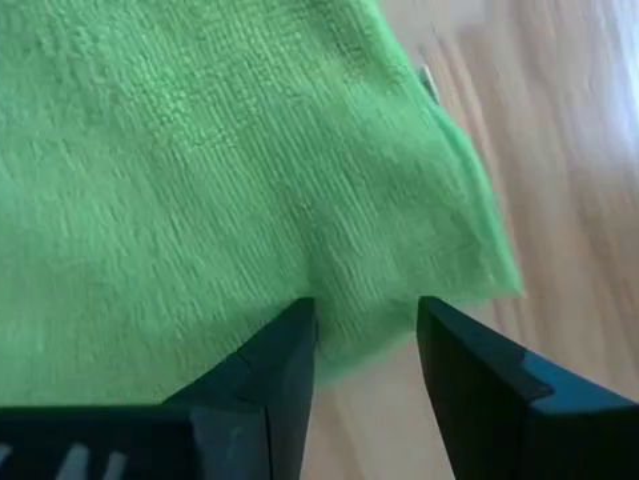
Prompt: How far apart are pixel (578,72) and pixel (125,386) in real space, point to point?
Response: 14.4 cm

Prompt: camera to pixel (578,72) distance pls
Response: 11.6 cm

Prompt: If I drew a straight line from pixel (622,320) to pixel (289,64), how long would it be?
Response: 11.8 cm

